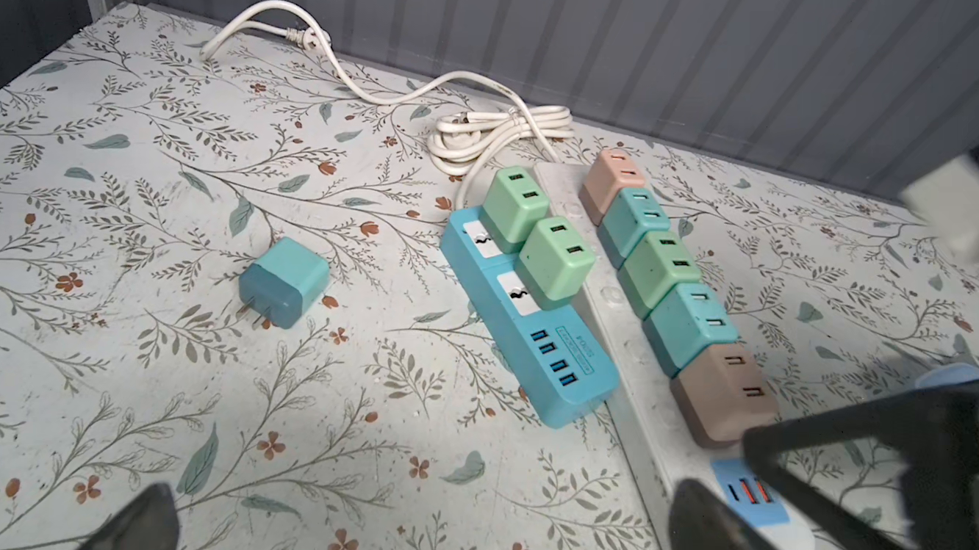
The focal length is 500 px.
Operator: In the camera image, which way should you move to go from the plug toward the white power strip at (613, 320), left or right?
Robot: Right
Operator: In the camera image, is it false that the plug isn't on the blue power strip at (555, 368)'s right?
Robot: No
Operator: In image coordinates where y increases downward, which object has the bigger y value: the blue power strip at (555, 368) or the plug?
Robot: The blue power strip
